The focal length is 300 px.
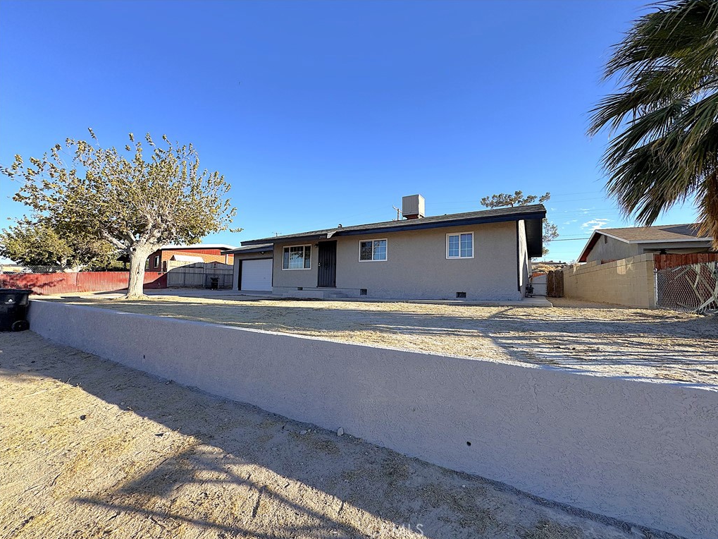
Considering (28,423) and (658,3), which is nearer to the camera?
(28,423)

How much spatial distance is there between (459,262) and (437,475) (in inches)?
344

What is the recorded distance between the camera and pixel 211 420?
2.98 m

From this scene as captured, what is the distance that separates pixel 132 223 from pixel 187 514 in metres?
13.0

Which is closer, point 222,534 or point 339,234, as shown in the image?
point 222,534

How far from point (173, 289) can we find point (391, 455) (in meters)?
22.7

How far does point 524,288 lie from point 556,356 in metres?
10.4

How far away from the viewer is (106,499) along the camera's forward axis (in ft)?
6.42

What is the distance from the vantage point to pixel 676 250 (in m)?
13.3

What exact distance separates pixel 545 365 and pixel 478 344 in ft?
4.21

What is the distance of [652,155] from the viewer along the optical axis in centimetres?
458

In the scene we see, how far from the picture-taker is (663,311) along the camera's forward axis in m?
6.73

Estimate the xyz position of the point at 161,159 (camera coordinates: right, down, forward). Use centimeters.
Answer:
(-748, -418, 1151)

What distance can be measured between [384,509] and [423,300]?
8.82m

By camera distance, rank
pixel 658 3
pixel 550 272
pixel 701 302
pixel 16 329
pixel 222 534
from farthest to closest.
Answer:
pixel 550 272
pixel 16 329
pixel 701 302
pixel 658 3
pixel 222 534

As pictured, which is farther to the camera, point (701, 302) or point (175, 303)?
point (175, 303)

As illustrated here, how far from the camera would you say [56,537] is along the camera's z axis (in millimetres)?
1679

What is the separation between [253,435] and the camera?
268cm

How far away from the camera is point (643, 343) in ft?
11.6

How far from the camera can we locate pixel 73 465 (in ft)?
7.63

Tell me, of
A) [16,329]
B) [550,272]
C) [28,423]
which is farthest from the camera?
[550,272]

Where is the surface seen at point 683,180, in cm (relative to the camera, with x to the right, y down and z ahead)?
(449, -122, 420)

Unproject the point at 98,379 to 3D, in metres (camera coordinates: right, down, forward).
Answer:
(-3.59, 1.52, 4.20)
